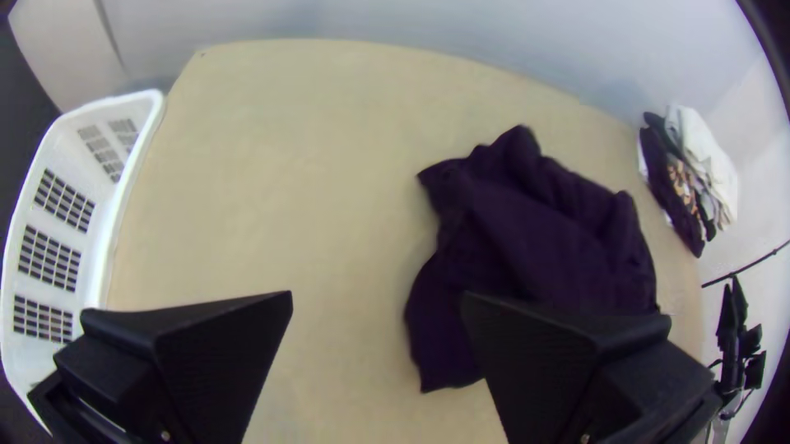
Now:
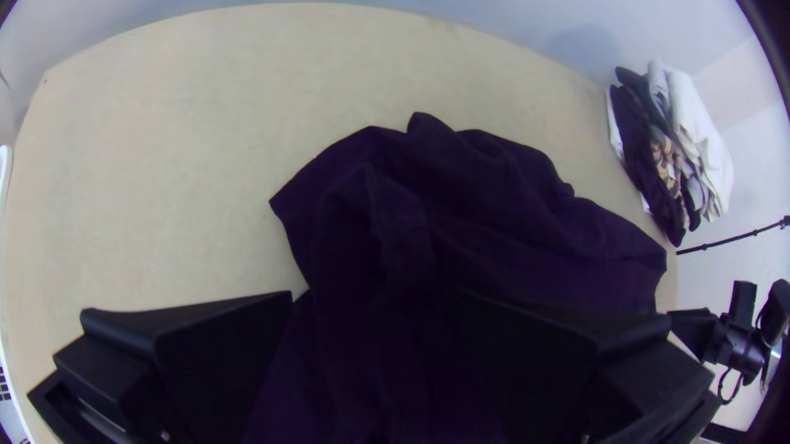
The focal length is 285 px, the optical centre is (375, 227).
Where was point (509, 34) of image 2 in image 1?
[564, 89]
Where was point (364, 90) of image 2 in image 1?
[487, 118]
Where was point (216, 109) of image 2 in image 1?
[401, 111]
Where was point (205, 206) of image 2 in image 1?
[403, 164]
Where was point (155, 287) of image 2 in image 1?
[361, 206]
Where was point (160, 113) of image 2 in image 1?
[357, 103]
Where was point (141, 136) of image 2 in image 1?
[343, 114]
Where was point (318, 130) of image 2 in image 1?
[466, 136]
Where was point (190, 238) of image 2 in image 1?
[393, 179]
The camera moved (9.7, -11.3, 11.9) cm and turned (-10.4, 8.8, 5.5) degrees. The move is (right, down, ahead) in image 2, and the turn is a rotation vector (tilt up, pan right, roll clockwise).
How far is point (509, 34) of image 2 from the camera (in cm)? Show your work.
In image 1: (564, 89)
Lens distortion: too large to triangulate
Depth ≈ 42.2 cm
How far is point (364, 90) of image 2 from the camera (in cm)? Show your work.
In image 1: (487, 118)
Lens distortion: too large to triangulate
Depth ≈ 23.2 cm
